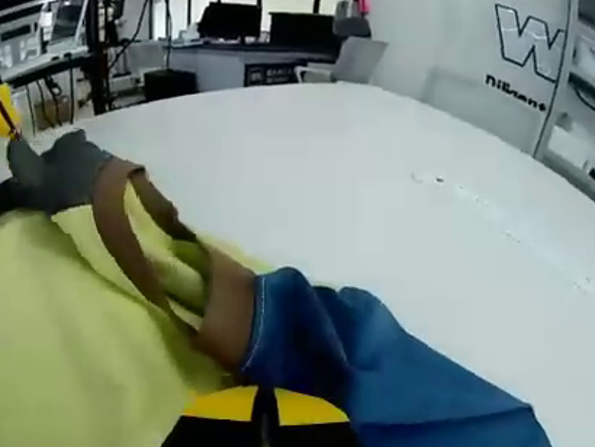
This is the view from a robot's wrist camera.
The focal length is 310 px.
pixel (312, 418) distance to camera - 81 mm
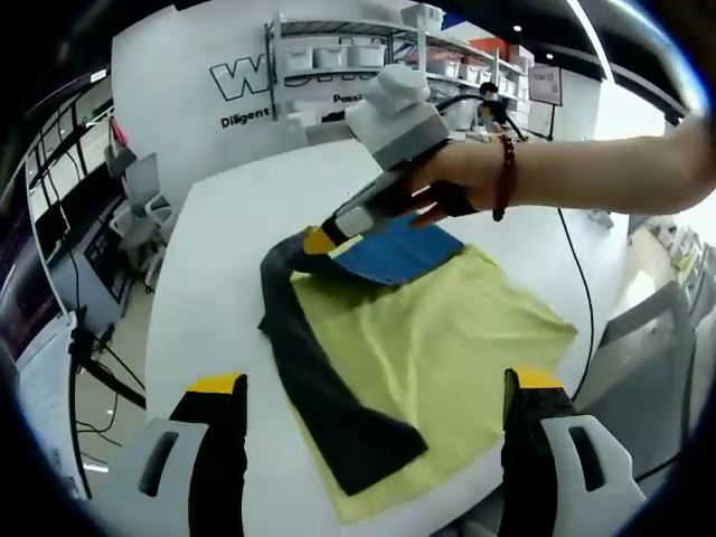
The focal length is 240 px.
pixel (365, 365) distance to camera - 248 mm
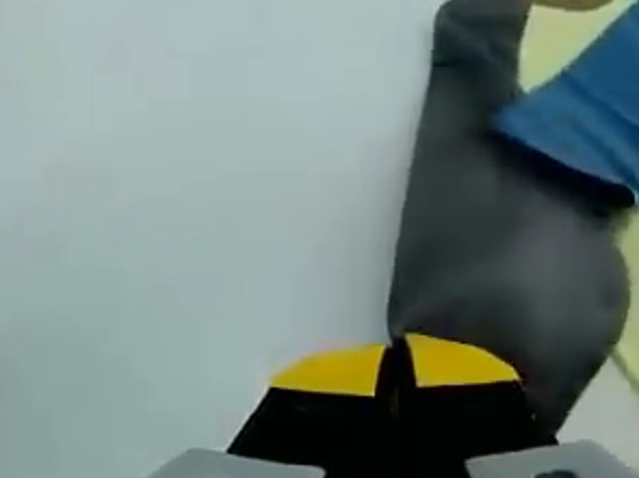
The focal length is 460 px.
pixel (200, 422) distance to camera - 132 mm
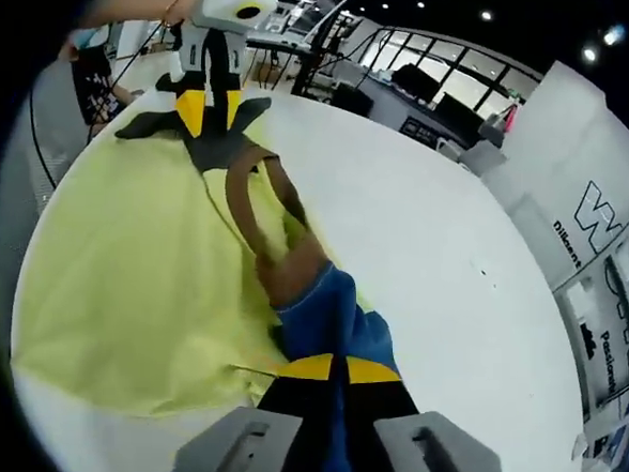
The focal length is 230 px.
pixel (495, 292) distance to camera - 181 mm
